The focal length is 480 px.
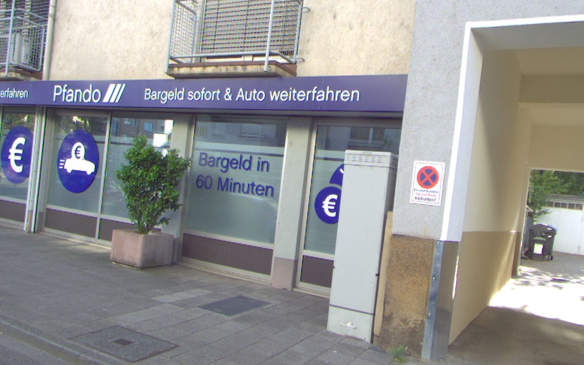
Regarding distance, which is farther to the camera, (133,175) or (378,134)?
(378,134)

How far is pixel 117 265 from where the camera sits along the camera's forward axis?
736 centimetres

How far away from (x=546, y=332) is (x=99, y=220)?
24.9ft

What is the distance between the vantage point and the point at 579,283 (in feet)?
43.9

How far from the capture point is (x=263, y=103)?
674cm

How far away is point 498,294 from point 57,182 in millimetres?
9111

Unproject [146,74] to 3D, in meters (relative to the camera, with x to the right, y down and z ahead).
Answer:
(-2.55, -1.80, 8.57)

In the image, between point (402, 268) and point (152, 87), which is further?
point (152, 87)

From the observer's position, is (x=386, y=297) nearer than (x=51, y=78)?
Yes

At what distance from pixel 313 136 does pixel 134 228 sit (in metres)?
3.76

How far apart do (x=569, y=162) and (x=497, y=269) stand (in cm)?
619

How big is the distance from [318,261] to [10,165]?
24.7 feet

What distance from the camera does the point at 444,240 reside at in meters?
4.50

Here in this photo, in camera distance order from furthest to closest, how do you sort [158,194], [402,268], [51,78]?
[51,78]
[158,194]
[402,268]

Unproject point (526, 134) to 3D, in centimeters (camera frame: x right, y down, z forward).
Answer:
(566, -110, 1154)

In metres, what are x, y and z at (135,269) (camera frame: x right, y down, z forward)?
(-2.35, 1.26, 7.16)

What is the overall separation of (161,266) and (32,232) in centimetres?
386

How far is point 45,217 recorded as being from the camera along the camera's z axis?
9778 mm

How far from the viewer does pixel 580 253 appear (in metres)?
25.6

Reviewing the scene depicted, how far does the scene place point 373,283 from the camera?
4.81 meters

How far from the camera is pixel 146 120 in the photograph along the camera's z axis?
9.97 metres

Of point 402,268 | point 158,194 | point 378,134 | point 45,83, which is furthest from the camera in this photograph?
point 45,83

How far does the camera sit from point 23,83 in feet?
31.1
